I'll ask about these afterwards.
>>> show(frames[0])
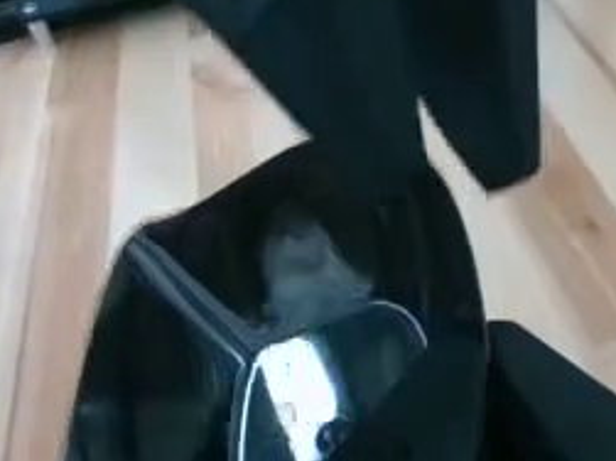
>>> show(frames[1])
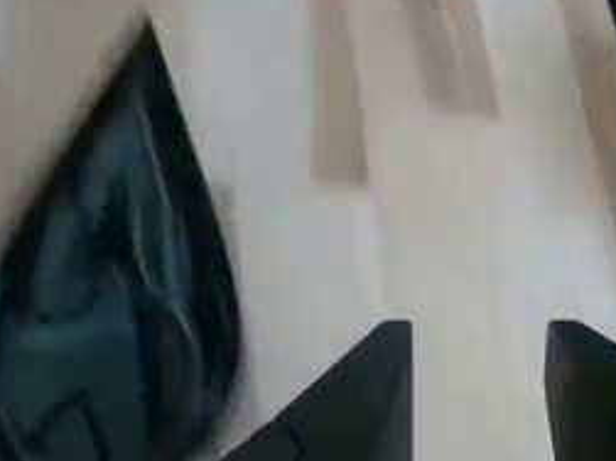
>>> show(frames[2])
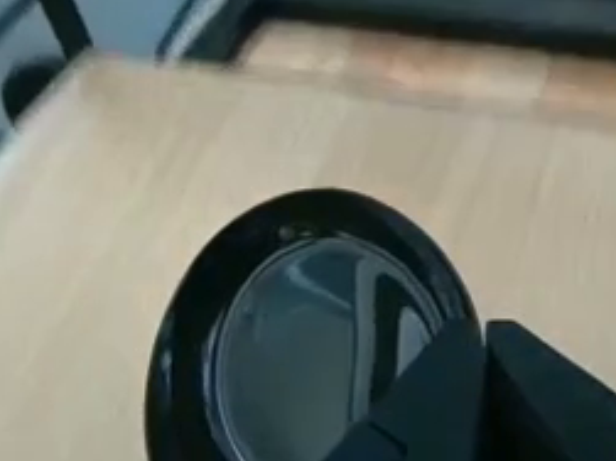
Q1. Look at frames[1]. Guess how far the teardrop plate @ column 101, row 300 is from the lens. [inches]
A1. 6.5 inches.

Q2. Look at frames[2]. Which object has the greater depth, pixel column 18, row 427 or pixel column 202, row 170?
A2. Pixel column 202, row 170.

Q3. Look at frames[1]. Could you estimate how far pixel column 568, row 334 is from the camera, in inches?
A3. 3.9 inches.

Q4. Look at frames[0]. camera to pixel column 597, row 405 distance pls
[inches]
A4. 3.0 inches.

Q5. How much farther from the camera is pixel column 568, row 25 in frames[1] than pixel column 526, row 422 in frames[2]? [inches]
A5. 6.7 inches.

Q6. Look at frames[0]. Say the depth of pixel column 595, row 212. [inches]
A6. 13.0 inches.

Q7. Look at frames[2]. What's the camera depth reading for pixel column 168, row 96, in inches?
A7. 8.6 inches.

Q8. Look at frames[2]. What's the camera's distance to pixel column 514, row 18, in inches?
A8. 17.0 inches.

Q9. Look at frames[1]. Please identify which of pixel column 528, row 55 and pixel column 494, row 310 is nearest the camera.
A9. Pixel column 494, row 310.

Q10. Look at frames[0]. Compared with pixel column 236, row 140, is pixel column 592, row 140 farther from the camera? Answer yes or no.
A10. No.

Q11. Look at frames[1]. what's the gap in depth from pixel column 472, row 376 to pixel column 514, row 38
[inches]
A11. 2.0 inches.

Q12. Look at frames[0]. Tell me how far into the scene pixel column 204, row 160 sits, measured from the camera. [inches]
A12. 16.5 inches.

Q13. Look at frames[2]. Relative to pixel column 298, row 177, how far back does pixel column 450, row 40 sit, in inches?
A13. 10.3 inches.

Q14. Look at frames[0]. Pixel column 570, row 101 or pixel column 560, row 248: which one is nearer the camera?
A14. Pixel column 560, row 248.

